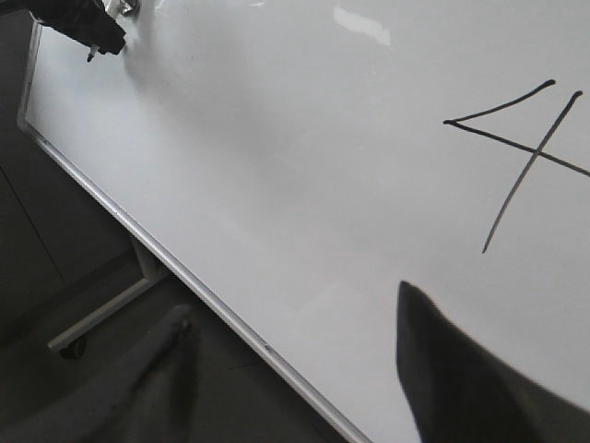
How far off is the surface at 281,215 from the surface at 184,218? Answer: Roughly 5.6 inches in a straight line.
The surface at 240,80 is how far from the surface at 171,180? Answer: The distance is about 6.0 inches.
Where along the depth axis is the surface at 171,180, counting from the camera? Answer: I'd estimate 21.3 inches.
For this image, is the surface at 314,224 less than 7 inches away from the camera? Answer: no
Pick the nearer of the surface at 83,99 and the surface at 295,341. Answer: That would be the surface at 295,341.
